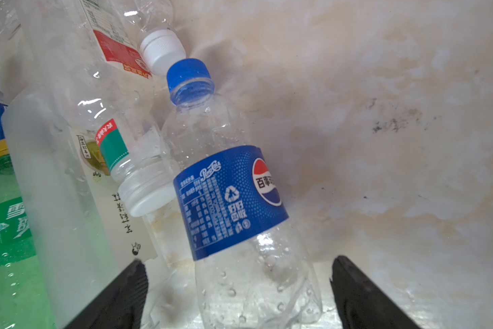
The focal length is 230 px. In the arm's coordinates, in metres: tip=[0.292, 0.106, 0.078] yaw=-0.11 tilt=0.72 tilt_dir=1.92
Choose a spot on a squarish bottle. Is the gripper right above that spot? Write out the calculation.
Squarish bottle: pixel (255, 275)
Where the gripper would land: (242, 263)
Offset right in the picture: about 0.005 m
Offset up in the picture: about -0.003 m
Picture right, in the arm's axes = (cos(yaw), sin(yaw)) = (cos(-0.11), sin(-0.11)) = (0.994, -0.110)
Picture up, in the arm's axes = (-sin(yaw), cos(yaw)) = (0.110, 0.994)
Move = offset right * picture right + offset up * picture up = 0.005 * (0.994, -0.110) + (-0.003) * (0.110, 0.994) = (0.005, -0.004) m
Target = tip + move = (0.292, 0.106) + (0.005, -0.004) = (0.297, 0.102) m
Distance to move = sqrt(0.005^2 + (-0.004)^2) = 0.006 m
Lined up (within 0.02 m)? 0.006 < 0.02, so yes
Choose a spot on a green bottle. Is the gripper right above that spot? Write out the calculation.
Green bottle: pixel (21, 327)
Where the gripper would land: (242, 263)
Offset right in the picture: about -0.157 m
Offset up in the picture: about -0.055 m
Picture right, in the arm's axes = (cos(yaw), sin(yaw)) = (cos(-0.11), sin(-0.11)) = (0.994, -0.110)
Picture up, in the arm's axes = (-sin(yaw), cos(yaw)) = (0.110, 0.994)
Move = offset right * picture right + offset up * picture up = -0.157 * (0.994, -0.110) + (-0.055) * (0.110, 0.994) = (-0.162, -0.037) m
Target = tip + move = (0.292, 0.106) + (-0.162, -0.037) = (0.130, 0.069) m
Distance to move = sqrt((-0.162)^2 + (-0.037)^2) = 0.166 m
Lined up (within 0.02 m)? 0.166 >= 0.02, so no
